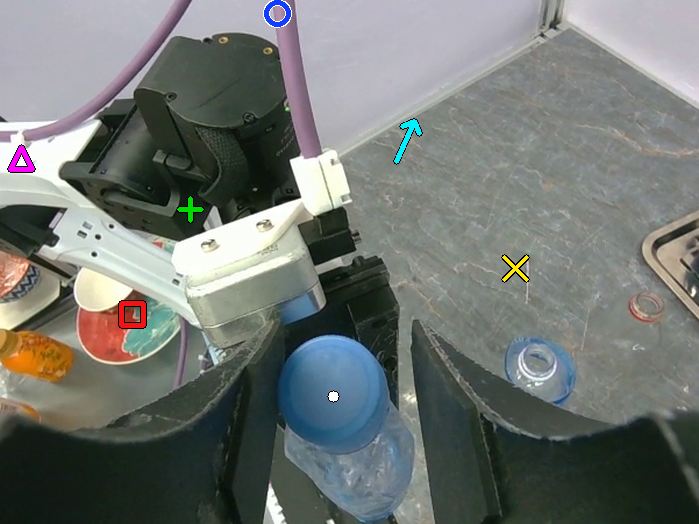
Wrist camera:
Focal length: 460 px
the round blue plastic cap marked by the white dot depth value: 0.127 meters
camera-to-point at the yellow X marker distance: 0.641 meters
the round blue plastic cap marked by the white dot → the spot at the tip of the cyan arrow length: 0.764 meters
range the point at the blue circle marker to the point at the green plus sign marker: 0.156 meters
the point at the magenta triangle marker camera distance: 0.309 meters
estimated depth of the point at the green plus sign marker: 0.270 meters
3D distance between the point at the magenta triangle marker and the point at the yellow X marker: 0.572 meters
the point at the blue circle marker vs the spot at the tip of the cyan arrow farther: the spot at the tip of the cyan arrow
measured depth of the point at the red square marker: 0.739 meters
